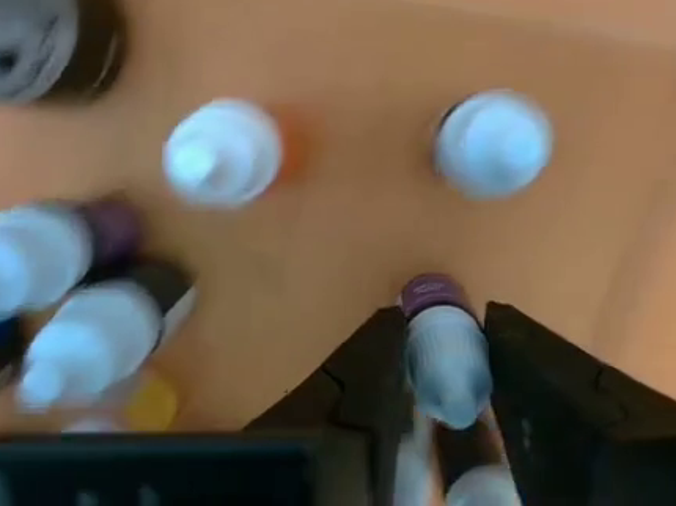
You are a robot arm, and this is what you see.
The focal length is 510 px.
The actual distance between the small bottle @ <222, 146> and the white-capped bottle @ <121, 316> is close to 0.04 metres.
The white-capped bottle @ <121, 316> is approximately 0.02 metres in width.
In camera coordinates, the small bottle @ <222, 146> has a depth of 0.08 metres.
